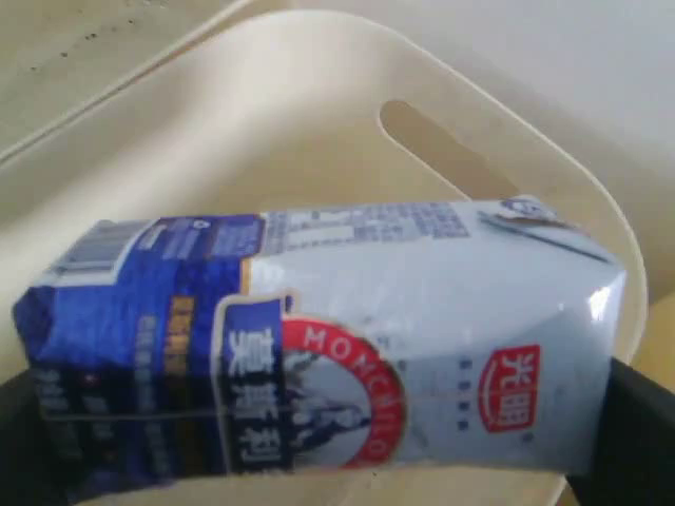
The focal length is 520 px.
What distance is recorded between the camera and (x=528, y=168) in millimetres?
202

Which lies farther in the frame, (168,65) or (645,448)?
(168,65)

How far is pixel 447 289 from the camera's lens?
3.55 inches

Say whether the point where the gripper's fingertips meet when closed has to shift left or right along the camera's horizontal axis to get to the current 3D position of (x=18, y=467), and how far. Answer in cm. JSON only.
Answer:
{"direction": "left", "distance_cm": 5.1}

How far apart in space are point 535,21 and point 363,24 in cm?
7.8

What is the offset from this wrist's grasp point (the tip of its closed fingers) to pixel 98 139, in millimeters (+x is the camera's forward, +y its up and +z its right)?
(53, 62, -78)

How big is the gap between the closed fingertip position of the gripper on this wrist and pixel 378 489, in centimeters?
15.9

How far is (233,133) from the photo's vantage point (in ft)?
0.729

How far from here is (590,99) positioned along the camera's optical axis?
0.232m

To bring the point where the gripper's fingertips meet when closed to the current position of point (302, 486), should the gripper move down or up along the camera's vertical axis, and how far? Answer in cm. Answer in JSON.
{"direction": "down", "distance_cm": 9.0}

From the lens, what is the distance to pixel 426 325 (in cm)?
8.8

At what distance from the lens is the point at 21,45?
13.41 inches

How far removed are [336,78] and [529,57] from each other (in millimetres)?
89

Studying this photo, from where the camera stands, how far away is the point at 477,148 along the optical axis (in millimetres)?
215

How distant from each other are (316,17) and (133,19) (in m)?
0.223

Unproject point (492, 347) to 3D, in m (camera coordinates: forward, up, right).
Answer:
(0.087, -0.019, 0.026)

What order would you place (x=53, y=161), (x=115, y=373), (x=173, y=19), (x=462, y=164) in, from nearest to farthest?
(x=115, y=373)
(x=53, y=161)
(x=462, y=164)
(x=173, y=19)

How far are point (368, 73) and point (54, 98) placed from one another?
222 mm

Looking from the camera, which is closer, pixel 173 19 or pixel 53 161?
pixel 53 161

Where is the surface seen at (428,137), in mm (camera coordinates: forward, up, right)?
(232, 42, 42)

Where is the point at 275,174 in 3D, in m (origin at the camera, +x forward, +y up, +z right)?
(0.273, 0.030, -0.031)

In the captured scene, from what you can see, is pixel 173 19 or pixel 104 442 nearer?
pixel 104 442

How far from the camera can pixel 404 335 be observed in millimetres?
87

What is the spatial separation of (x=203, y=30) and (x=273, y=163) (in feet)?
0.299

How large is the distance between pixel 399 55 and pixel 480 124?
0.043 metres

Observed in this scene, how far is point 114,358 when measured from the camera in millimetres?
73

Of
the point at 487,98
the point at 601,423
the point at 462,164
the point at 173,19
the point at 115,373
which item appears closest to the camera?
the point at 115,373
